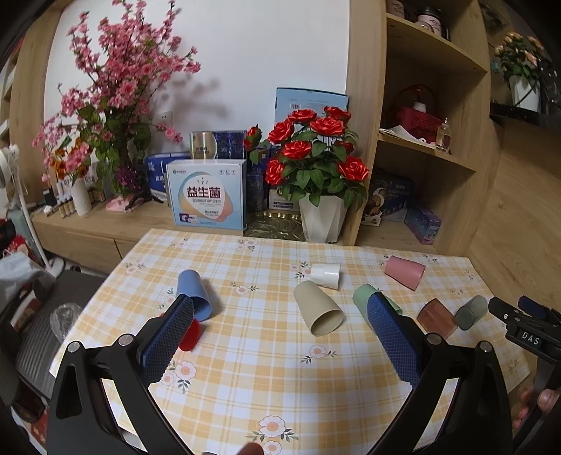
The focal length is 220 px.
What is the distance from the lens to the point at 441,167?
0.677m

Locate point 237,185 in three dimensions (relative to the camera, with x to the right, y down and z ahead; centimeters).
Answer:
(-13.3, -15.1, 67.3)

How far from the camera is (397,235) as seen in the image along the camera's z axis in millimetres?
793

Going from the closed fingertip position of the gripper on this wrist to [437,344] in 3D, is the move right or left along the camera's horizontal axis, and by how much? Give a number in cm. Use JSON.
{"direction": "right", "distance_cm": 6.3}

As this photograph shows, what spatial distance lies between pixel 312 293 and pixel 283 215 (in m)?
0.495

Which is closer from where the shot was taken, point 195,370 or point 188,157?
point 195,370

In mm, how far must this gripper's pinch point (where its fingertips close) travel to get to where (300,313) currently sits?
332

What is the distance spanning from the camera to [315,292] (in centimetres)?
40.6

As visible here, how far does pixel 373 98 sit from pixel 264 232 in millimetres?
555

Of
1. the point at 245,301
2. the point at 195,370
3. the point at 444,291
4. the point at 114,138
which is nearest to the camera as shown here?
the point at 195,370

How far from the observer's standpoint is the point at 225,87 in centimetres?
74.6

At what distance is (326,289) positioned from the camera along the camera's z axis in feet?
1.619

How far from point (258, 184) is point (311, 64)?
557 mm

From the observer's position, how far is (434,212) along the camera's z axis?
0.742 m

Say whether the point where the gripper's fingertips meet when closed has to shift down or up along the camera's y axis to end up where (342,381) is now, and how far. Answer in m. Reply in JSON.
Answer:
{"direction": "down", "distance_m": 0.222}

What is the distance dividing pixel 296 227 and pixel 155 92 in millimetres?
928

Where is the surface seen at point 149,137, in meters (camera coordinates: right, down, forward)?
(-0.629, -0.462, 0.837)

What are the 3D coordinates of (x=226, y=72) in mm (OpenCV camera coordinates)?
(-221, -677, 711)

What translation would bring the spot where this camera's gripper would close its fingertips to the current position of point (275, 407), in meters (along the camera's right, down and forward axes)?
(-0.005, 0.237, 0.125)

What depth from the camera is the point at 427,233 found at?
0.719 m

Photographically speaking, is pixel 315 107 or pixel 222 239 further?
pixel 315 107

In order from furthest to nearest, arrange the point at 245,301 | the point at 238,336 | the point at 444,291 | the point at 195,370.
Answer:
the point at 444,291, the point at 245,301, the point at 238,336, the point at 195,370

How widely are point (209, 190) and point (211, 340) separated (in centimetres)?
48.7

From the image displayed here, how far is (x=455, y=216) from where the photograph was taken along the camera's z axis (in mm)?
601

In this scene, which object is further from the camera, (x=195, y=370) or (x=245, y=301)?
(x=245, y=301)

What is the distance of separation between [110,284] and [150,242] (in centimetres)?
20.5

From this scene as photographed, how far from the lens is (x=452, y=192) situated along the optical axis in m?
0.615
